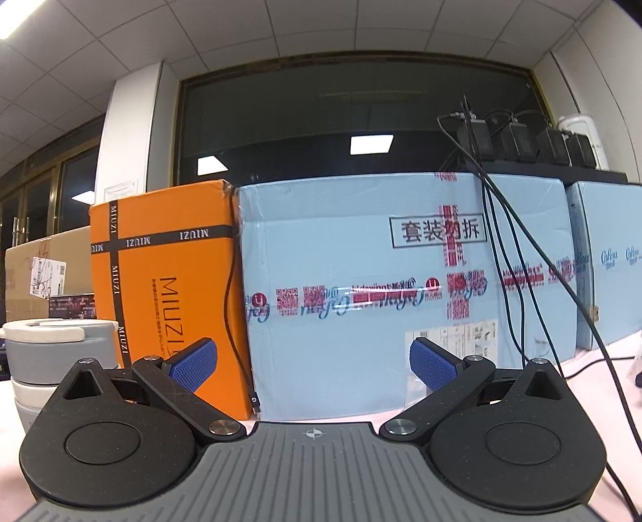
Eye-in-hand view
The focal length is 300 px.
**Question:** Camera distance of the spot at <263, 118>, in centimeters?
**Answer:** Roughly 291.5 centimeters.

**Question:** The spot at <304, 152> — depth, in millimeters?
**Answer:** 3196 millimeters, roughly.

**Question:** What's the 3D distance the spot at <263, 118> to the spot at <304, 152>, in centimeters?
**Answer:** It's about 60.5 centimeters.

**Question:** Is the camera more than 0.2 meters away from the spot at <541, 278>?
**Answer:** yes

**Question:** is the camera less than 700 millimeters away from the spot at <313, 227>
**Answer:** yes

